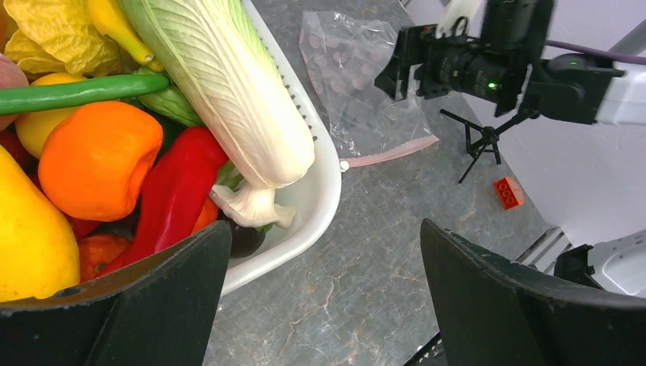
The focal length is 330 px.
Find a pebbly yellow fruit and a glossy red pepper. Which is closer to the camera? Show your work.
Pebbly yellow fruit: at (39, 248), depth: about 18.9 cm
Glossy red pepper: at (180, 178), depth: about 25.1 cm
Comparison: 18.9 < 25.1
Closer: pebbly yellow fruit
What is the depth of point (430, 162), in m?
0.628
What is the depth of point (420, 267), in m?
0.495
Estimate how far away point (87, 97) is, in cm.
22.4
